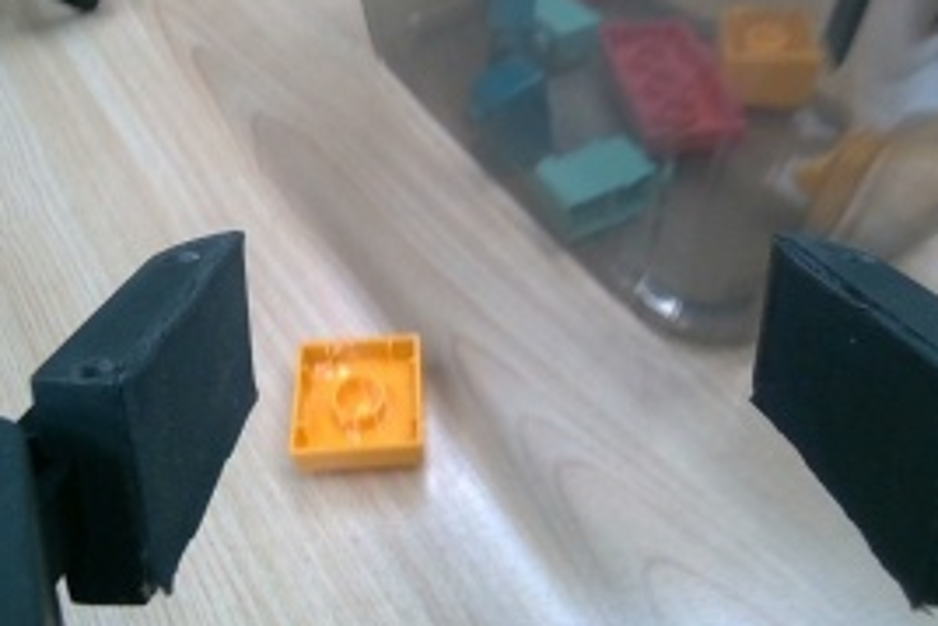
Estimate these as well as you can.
> Could you tell me the width of the orange block near (x=358, y=375) (cm)? A rough figure will do. Digits only.
3
